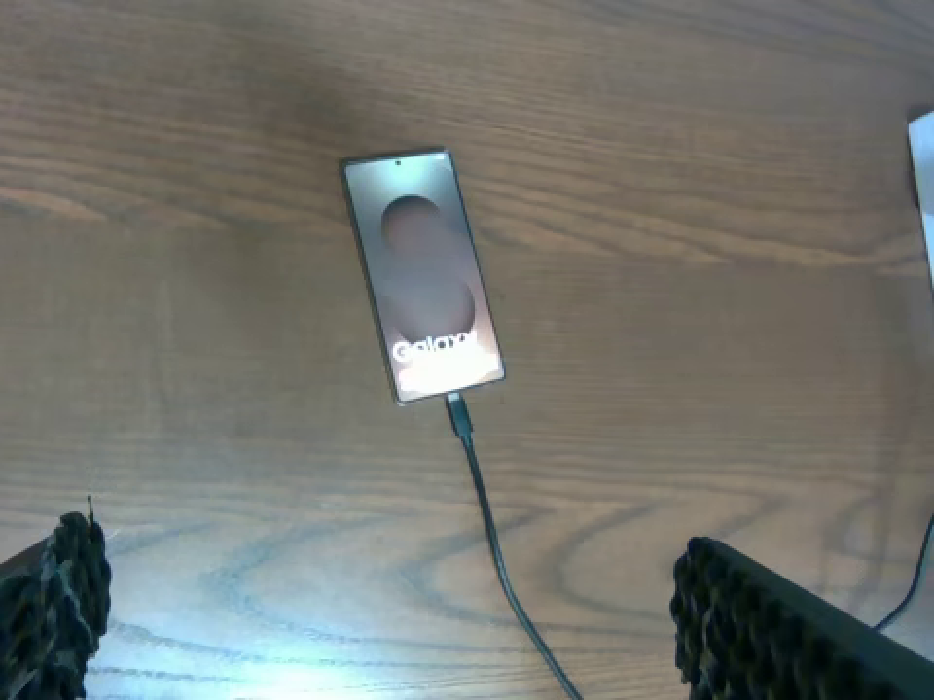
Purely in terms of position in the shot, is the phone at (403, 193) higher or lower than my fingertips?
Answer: higher
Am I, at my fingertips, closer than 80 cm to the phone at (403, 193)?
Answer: yes
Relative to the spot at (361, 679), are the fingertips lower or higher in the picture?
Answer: higher
